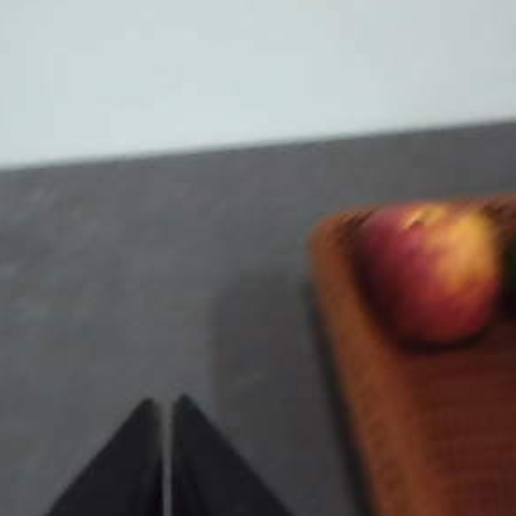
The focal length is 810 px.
Vertically in the image, from the wicker basket at (473, 432) to the apple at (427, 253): up or down?
up

Is the 1.1 inches finger gap wide enough to fit the apple? (yes/no)
no

Right or left: which way would the apple need to move to be horizontally centred in the frame?
left

